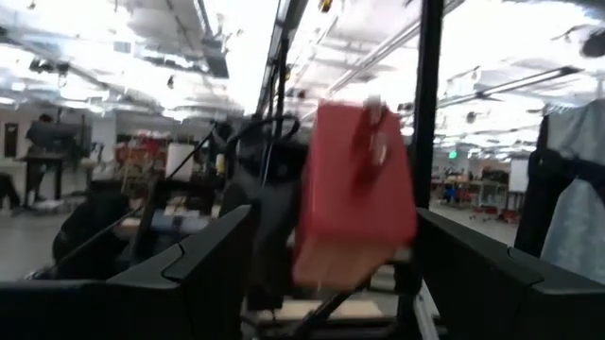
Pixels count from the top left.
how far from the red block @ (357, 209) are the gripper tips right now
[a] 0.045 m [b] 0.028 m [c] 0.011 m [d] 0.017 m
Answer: [b]
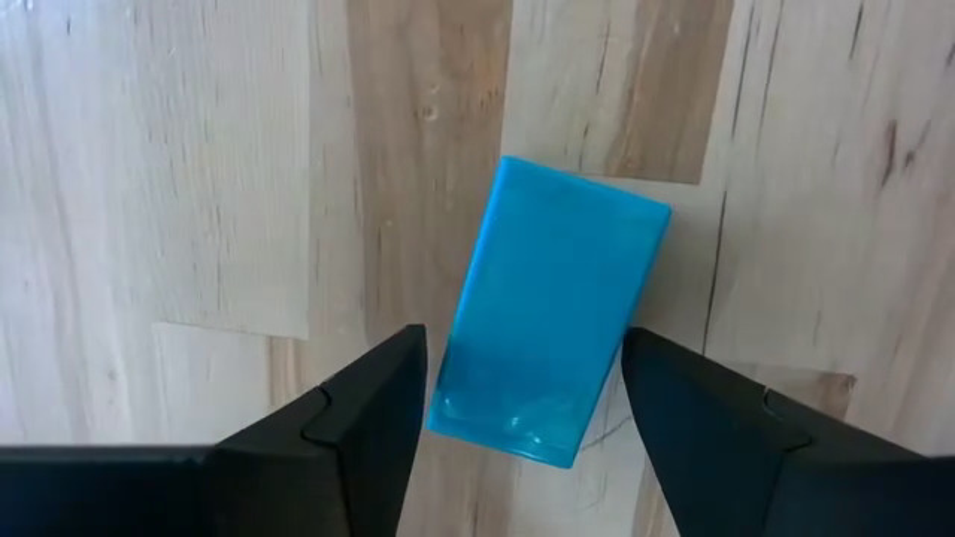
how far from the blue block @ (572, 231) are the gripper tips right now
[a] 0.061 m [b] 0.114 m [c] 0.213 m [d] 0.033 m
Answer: [d]
